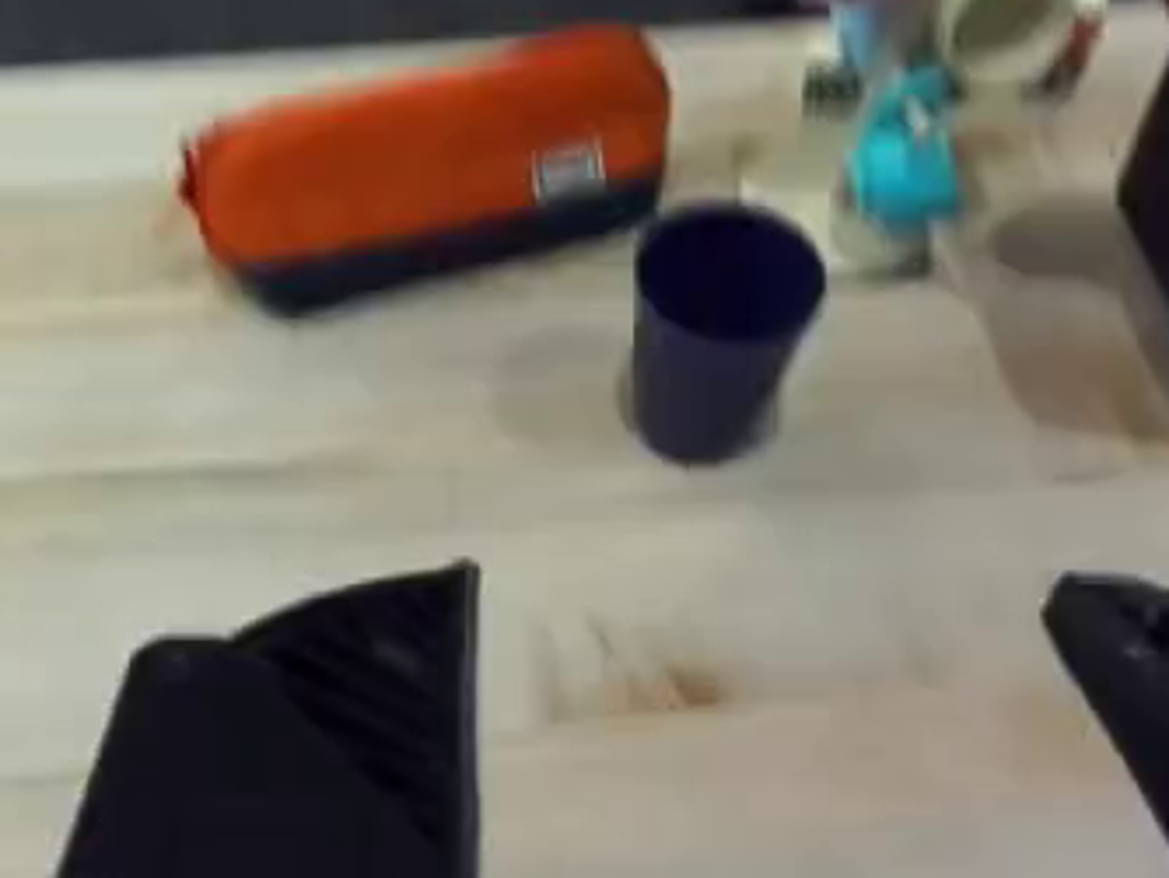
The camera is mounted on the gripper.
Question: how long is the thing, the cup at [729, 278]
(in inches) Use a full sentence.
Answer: The actual length of the cup at [729, 278] is close to 4.3 inches.

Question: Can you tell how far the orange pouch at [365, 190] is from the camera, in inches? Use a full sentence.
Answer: Looking through the camera, the orange pouch at [365, 190] is about 22.8 inches away.

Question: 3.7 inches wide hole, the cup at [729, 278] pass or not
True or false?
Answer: true

